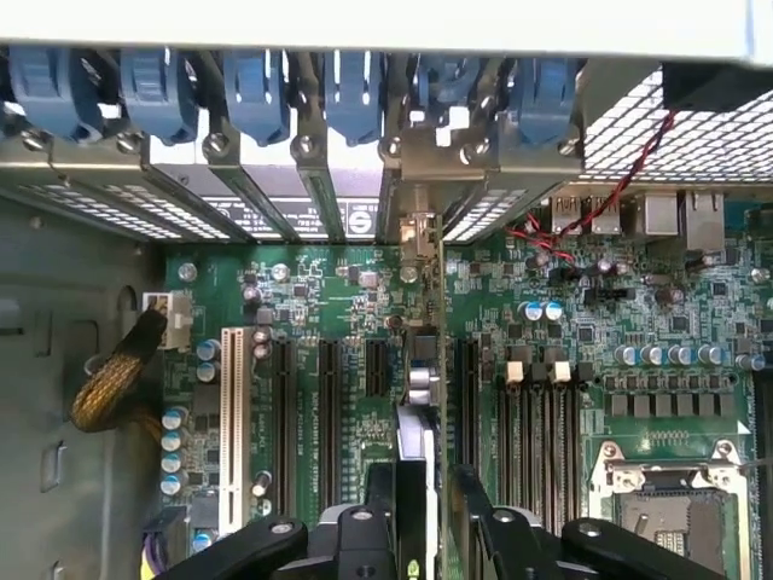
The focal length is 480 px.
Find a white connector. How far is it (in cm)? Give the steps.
Location: (173, 305)
Endpoints: (167, 293), (167, 349)
Size in pixels = 349 − 293 = 56 px
Physical size ≈ 2.3 cm
Depth = focal length × physical size ÷ size in pixels = 480 × 2.3 ÷ 56 = 19.7 cm
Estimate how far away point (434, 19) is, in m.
0.069
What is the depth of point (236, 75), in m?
0.093
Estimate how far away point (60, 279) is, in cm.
15.3
